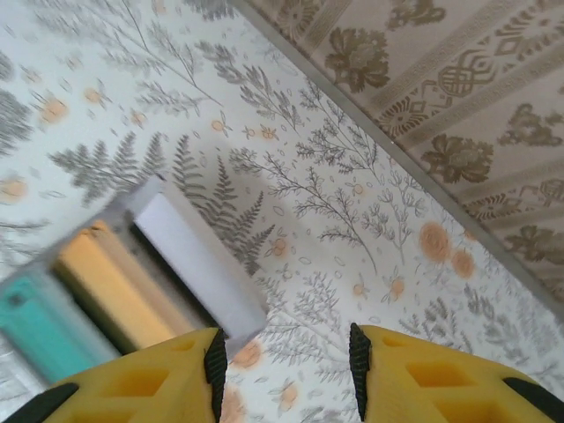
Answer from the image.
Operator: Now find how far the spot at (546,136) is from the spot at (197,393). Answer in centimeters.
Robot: Around 32.7 cm
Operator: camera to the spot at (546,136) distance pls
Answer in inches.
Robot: Around 10.9 in
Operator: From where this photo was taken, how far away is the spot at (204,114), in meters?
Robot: Around 0.271 m
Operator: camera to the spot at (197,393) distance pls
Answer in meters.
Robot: Around 0.067 m
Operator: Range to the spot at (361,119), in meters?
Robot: Around 0.345 m
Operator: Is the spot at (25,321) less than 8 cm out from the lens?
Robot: No
